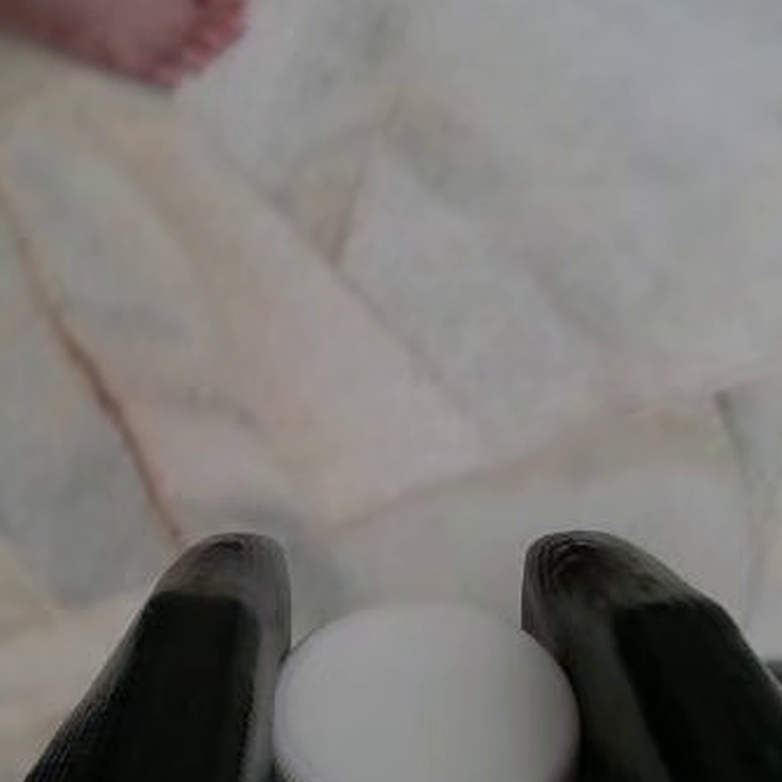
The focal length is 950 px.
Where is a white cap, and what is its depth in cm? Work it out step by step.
Position in the image: (424, 755)
Opposite edges: (278, 776), (573, 776)
Apparent size = 573 - 278 = 295 px
Actual size ≈ 2.4 cm
Depth = focal length * actual size / apparent size = 950 * 2.4 / 295 = 7.7 cm
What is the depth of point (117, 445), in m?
0.682
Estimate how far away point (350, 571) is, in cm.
64.2
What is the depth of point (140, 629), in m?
0.075
